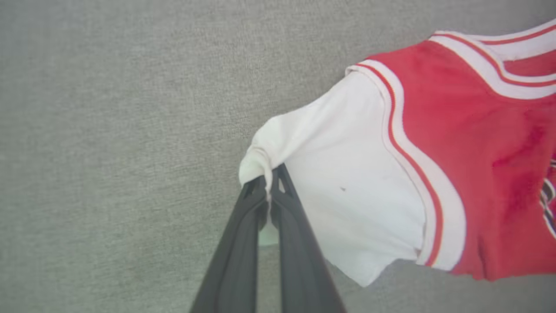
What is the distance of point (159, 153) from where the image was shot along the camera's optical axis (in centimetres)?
14.6

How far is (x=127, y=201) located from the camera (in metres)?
0.140

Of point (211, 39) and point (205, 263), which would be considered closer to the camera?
point (205, 263)

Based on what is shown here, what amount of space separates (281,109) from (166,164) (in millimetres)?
89

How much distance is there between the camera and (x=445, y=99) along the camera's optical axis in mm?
143

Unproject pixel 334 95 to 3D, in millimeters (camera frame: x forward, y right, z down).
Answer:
(132, 36, -34)

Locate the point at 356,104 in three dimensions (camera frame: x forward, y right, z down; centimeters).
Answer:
(13.4, 5.1, -2.8)

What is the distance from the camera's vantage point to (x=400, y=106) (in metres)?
0.139

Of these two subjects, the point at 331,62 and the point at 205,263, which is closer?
the point at 205,263

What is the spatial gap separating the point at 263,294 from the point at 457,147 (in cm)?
16.2

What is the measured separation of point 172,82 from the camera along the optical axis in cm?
15.7

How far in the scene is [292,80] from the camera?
0.160 metres

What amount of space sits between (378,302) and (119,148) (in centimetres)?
21.1

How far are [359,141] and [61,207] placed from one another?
20.3 centimetres

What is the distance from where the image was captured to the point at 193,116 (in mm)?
152

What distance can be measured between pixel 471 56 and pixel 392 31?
6.1 centimetres

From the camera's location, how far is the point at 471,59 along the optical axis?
148 millimetres

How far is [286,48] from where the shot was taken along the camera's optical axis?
0.546 feet

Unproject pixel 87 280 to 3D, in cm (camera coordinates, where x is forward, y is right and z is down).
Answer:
(13.1, -12.3, 8.5)

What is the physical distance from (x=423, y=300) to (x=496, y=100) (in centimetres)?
15.5

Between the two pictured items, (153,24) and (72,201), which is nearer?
(72,201)
